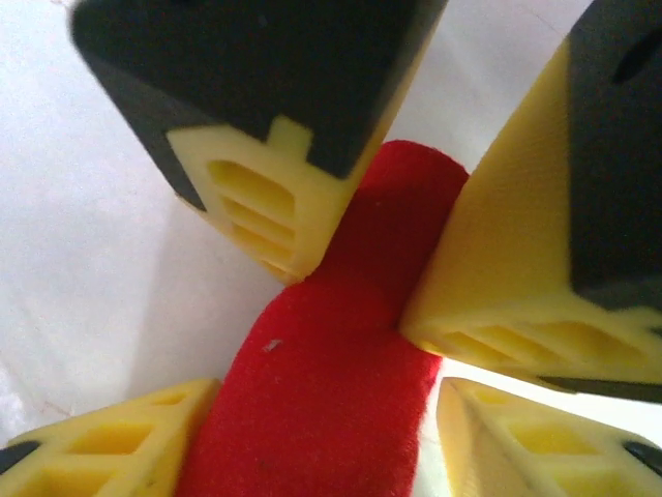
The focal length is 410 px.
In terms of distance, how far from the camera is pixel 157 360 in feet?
0.31

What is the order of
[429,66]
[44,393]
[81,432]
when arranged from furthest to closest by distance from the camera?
[429,66] → [44,393] → [81,432]

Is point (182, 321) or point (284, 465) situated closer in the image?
point (284, 465)

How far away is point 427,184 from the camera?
3.30 inches

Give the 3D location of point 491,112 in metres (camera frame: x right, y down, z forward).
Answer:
(0.053, -0.044, 0.131)

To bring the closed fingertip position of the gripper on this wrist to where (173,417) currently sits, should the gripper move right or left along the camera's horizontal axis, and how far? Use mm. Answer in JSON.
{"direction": "left", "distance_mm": 29}

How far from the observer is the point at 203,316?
9.9cm

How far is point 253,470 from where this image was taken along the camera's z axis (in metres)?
0.07

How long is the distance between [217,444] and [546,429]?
0.190 feet

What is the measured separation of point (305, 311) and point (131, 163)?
0.06m

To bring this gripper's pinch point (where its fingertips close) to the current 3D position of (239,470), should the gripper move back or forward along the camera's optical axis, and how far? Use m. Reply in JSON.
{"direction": "back", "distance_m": 0.026}

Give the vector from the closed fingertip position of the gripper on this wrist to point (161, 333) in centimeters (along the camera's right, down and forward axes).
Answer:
(-4.1, -1.3, 0.2)

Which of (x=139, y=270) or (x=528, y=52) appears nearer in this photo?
(x=139, y=270)

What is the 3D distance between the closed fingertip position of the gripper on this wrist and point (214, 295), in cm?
3.7

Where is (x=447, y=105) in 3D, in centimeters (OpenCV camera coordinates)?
(3.7, -4.5, 12.8)

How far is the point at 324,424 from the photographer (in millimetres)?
71

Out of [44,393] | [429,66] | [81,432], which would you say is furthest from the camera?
[429,66]

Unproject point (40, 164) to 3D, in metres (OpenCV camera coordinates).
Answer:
(-0.071, -0.021, 0.099)

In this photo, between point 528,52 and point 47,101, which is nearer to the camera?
point 47,101

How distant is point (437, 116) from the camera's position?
0.13 metres

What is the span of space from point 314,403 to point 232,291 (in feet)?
0.13

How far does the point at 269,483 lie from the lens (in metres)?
0.07

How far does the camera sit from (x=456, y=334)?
62 mm

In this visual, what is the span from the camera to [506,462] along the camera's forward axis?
5.8 centimetres

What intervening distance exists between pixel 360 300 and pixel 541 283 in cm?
4.6

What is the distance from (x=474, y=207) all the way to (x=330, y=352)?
0.119 ft
